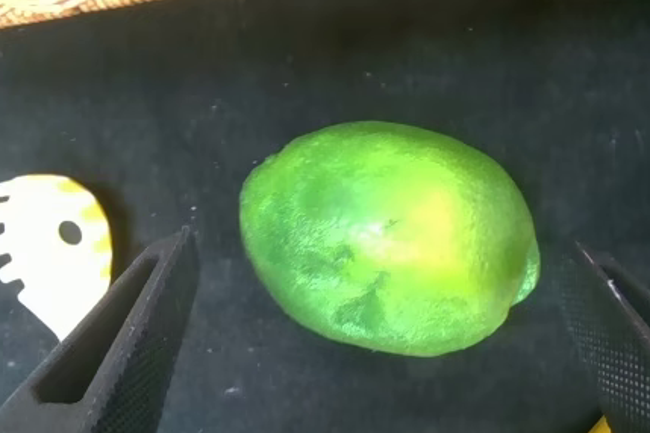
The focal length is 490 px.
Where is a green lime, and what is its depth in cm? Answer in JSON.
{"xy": [388, 227], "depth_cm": 11.7}
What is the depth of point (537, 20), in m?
0.150
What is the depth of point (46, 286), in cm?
17.6
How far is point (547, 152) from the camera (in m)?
0.163
